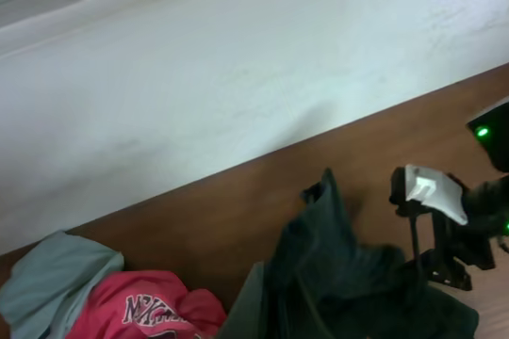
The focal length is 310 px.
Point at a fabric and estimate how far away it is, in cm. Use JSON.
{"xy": [142, 306], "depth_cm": 45.2}
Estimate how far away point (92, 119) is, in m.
0.415
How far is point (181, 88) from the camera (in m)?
0.424
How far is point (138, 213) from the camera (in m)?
0.612
